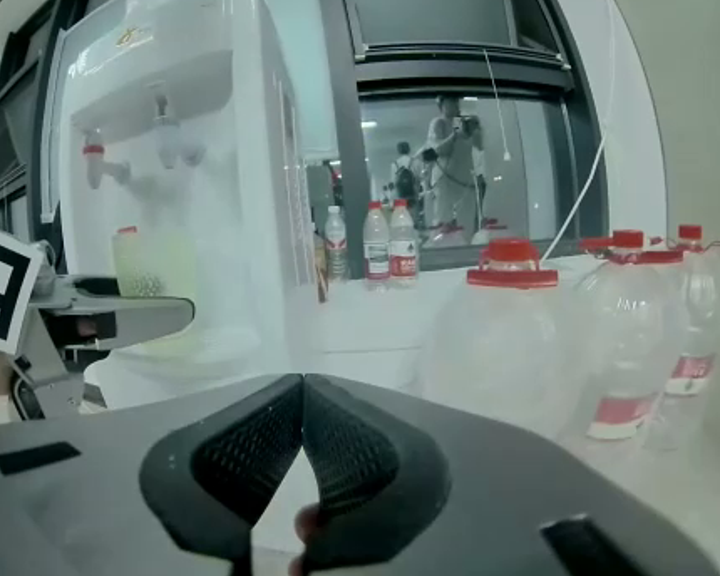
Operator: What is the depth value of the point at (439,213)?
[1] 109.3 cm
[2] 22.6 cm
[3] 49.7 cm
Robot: 1
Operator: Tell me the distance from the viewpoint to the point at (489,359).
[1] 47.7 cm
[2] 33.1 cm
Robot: 2
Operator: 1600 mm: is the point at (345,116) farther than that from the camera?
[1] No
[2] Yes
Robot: 1
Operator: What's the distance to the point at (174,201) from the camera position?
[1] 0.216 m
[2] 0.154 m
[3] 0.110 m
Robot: 1
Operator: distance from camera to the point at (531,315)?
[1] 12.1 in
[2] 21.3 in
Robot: 1
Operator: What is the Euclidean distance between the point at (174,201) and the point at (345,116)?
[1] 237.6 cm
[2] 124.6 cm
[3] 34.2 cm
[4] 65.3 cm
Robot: 4
